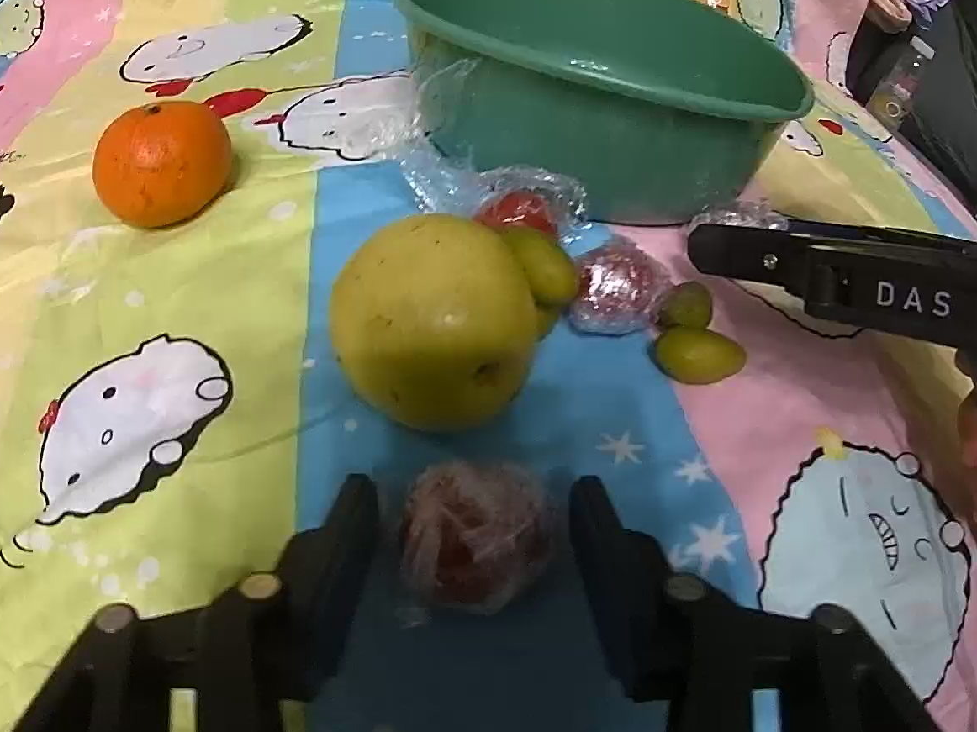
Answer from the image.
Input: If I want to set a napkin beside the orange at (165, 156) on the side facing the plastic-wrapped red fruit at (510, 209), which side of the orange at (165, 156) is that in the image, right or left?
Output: right
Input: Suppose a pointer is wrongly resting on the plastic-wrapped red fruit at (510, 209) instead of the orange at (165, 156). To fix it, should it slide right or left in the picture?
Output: left
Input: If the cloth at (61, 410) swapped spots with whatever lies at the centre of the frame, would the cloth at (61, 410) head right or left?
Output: right
